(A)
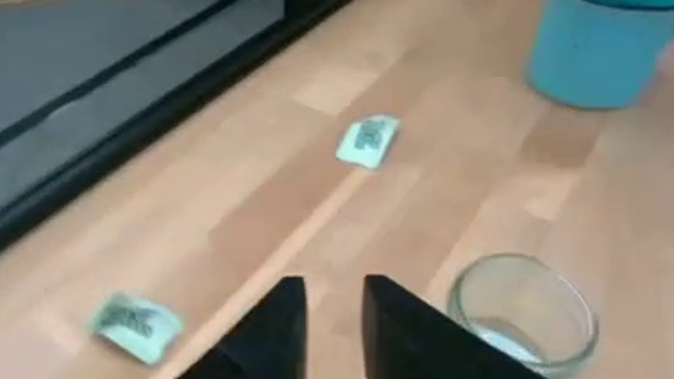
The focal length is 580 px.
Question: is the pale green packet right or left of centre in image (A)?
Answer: left

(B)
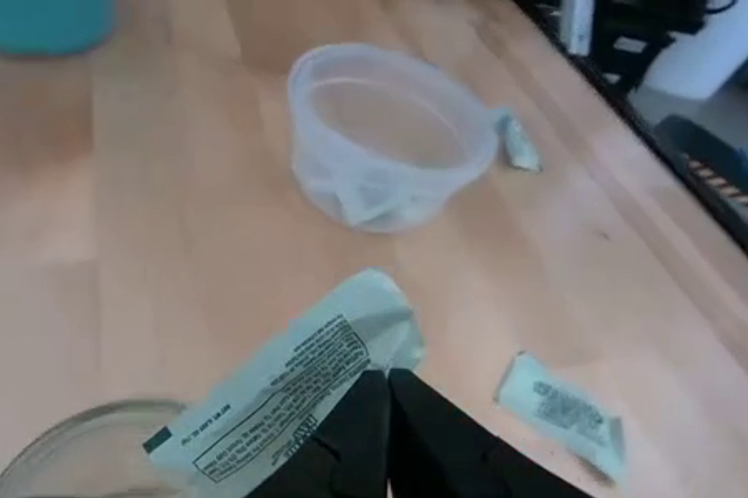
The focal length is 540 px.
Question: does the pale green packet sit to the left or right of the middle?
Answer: right

